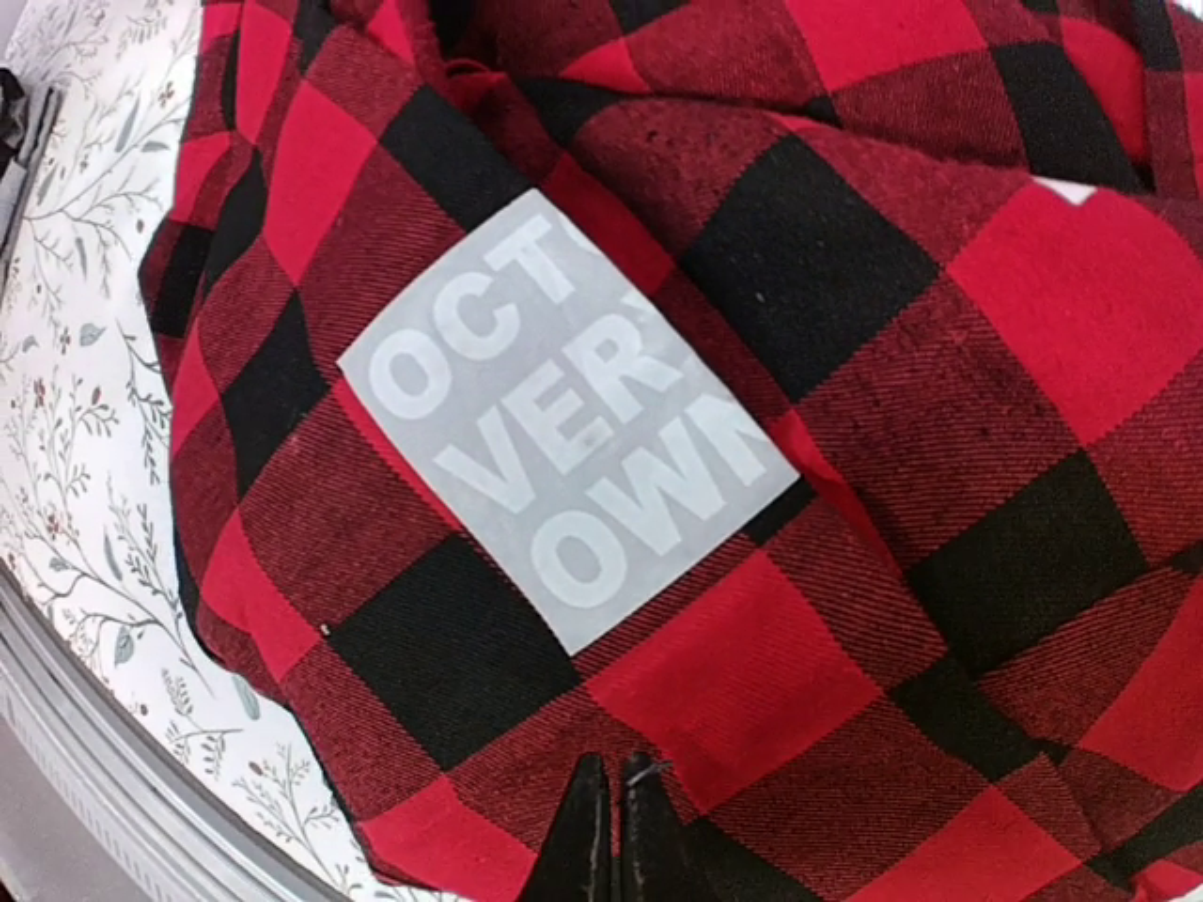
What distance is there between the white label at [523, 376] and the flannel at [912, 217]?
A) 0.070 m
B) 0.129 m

A

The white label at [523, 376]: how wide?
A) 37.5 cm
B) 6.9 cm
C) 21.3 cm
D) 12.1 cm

B

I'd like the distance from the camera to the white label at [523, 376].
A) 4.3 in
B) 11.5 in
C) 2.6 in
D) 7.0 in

A

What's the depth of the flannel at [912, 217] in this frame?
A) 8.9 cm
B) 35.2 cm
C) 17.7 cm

A

